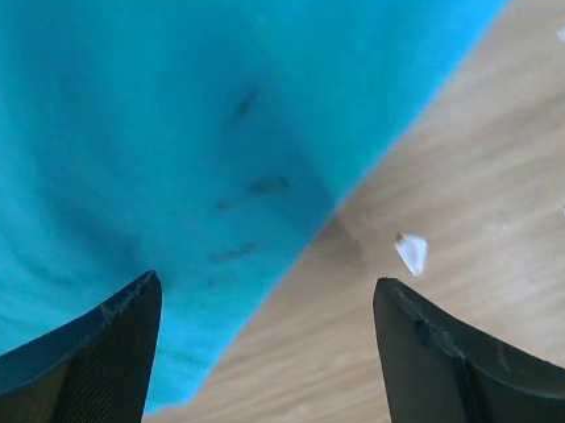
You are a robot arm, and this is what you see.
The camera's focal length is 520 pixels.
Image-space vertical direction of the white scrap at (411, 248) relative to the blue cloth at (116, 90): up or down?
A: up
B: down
B: down
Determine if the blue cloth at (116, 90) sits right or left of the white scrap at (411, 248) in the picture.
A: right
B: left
B: left
